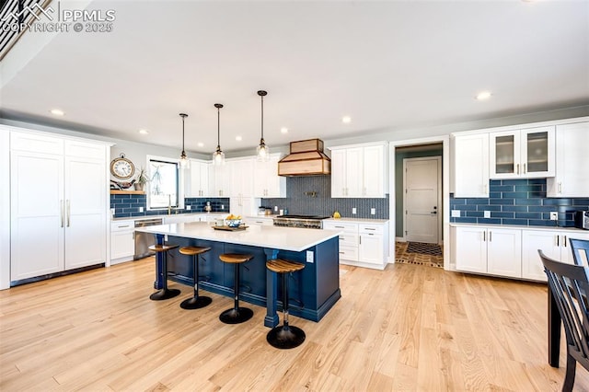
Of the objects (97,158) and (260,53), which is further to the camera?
(97,158)

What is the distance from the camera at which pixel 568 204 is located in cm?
354

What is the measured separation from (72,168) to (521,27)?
589 cm

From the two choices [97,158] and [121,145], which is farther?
[121,145]

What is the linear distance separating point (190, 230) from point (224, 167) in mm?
3505

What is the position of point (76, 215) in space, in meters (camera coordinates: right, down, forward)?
(-3.68, 0.33, 4.07)

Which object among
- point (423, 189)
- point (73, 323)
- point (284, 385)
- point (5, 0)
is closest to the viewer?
point (284, 385)

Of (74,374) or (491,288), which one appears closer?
(74,374)

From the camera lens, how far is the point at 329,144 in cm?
538

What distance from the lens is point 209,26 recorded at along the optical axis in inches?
68.2

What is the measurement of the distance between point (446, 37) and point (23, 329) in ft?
15.4

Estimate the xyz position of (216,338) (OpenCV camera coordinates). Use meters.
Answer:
(-0.73, 1.33, 2.25)

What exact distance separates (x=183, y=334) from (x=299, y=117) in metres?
3.17

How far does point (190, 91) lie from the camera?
2822 mm

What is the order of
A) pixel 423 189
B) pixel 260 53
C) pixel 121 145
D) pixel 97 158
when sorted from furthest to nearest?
pixel 423 189, pixel 121 145, pixel 97 158, pixel 260 53

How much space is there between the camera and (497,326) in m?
2.41

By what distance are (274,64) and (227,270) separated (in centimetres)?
250

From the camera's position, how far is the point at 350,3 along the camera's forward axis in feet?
5.03

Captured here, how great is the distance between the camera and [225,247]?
3.15 m

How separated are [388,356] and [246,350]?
47.3 inches

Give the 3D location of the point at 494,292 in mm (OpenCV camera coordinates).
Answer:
(2712, 1303, 3260)

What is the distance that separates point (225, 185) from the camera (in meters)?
6.48

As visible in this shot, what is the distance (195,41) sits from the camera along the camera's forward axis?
1905 millimetres
